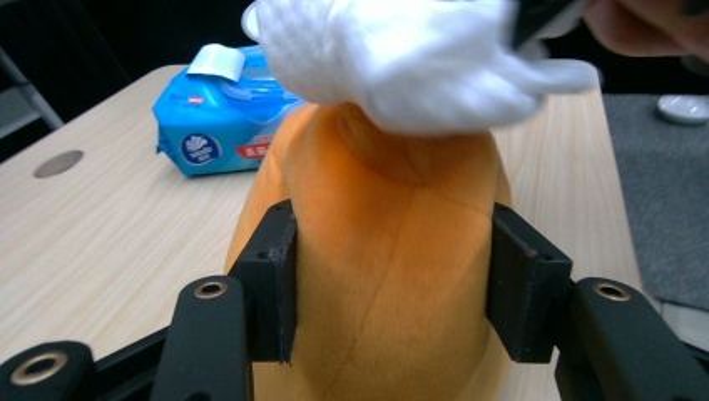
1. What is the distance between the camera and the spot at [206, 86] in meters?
0.301
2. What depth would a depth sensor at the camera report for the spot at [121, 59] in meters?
1.262
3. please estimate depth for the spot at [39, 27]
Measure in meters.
1.536
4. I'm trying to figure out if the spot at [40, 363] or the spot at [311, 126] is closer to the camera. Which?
spot at [40, 363]
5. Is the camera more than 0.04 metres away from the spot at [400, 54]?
Yes.
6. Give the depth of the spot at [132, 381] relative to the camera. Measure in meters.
0.061
